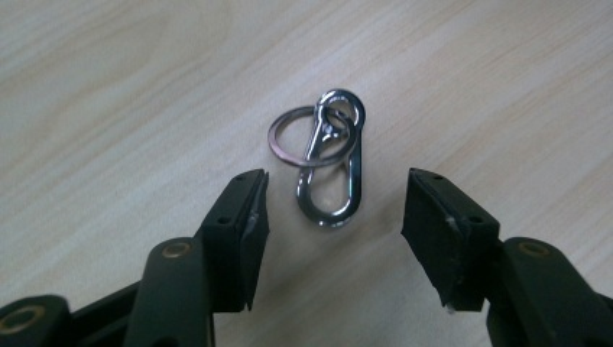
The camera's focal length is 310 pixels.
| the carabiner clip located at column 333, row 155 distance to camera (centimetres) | 11.5 |
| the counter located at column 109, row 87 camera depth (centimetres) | 11.3 |
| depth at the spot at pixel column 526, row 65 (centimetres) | 12.9 |
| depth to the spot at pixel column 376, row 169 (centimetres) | 11.8 |
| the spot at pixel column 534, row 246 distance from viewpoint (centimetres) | 6.7 |
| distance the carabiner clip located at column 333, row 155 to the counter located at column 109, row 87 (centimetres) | 8.5 |
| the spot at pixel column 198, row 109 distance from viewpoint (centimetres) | 11.5 |
